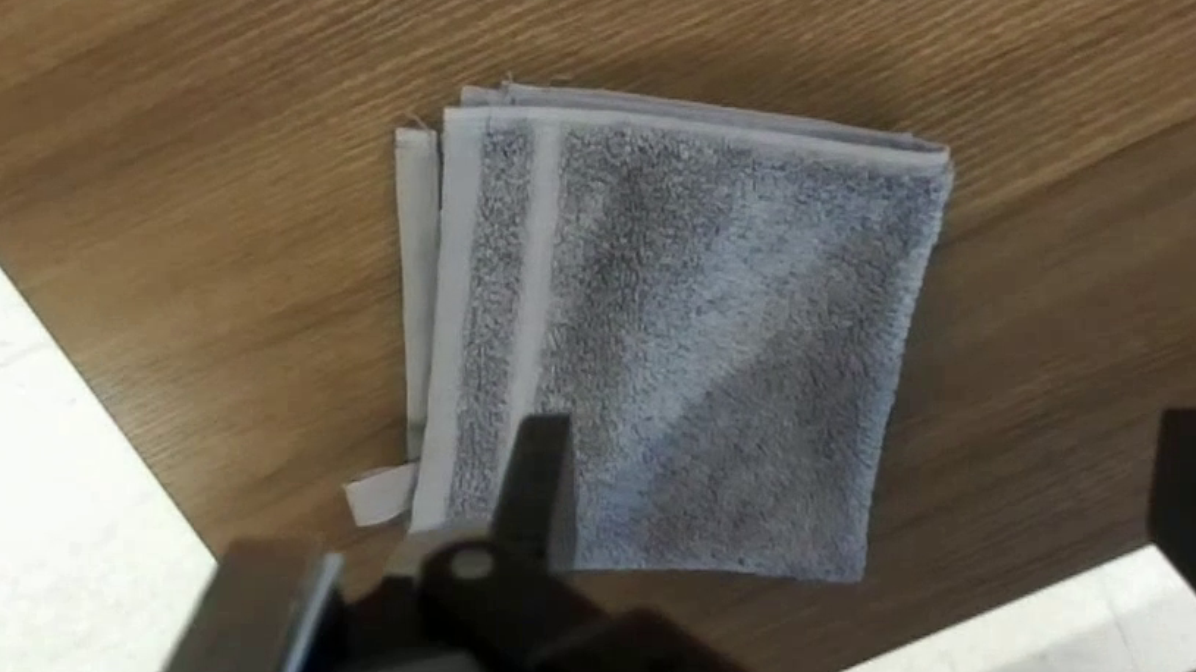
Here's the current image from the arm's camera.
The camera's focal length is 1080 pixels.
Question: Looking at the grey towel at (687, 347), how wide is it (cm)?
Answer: Approx. 16.9 cm

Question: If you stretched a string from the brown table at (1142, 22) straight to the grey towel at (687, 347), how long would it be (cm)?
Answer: Approx. 19.0 cm

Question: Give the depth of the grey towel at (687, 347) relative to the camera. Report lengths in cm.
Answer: Approx. 39.1 cm

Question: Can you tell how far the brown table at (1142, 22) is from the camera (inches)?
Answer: Approx. 14.3 in

